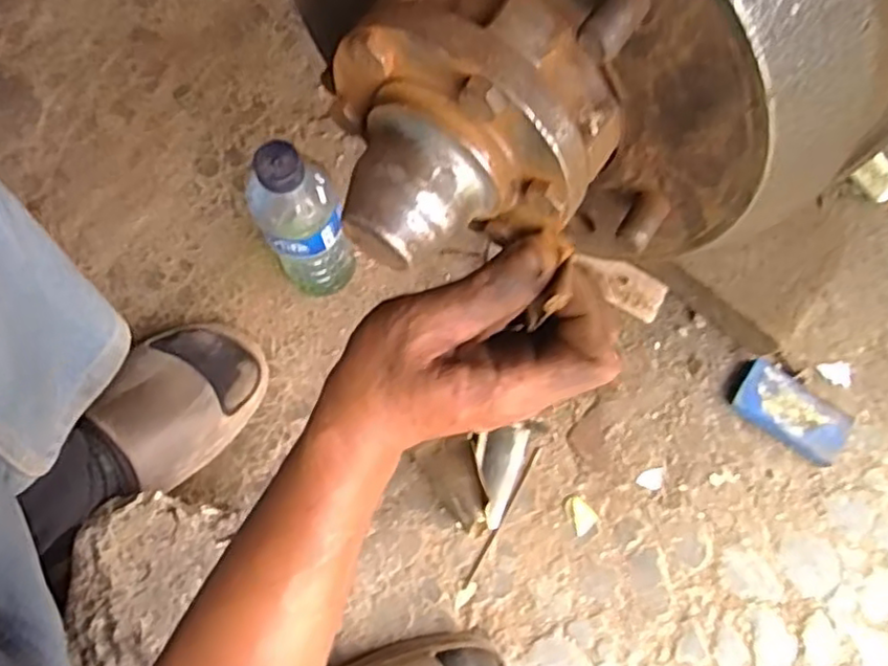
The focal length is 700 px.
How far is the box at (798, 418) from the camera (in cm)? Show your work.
Endpoints: (739, 379), (844, 445)
Physical size ≈ 12.3 cm
Apparent size = sqrt((844 - 739)^2 + (445 - 379)^2) = 124 px
Depth = focal length * physical size / apparent size = 700 * 12.3 / 124 = 69.4 cm
